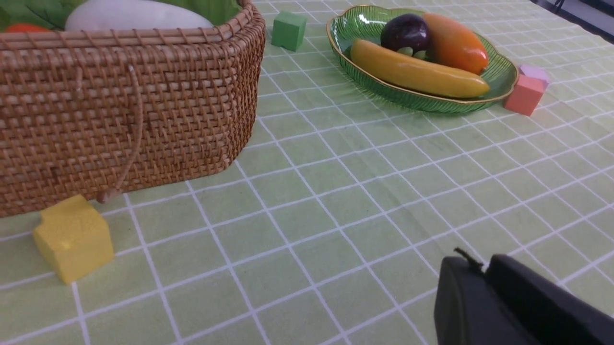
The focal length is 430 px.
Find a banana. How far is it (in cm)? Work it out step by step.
Pixel: (412, 73)
Endpoints: (350, 53), (482, 94)
Span in the image = sqrt((482 - 350)**2 + (94 - 53)**2) = 138 px
Actual span ~ 17.2 cm
Depth = focal length * actual span / span in the image = 430 * 17.2 / 138 = 53.6 cm
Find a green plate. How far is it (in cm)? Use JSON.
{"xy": [361, 22], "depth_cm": 62.6}
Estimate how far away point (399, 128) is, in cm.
50.1
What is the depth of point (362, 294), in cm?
31.4
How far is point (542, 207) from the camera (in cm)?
44.3
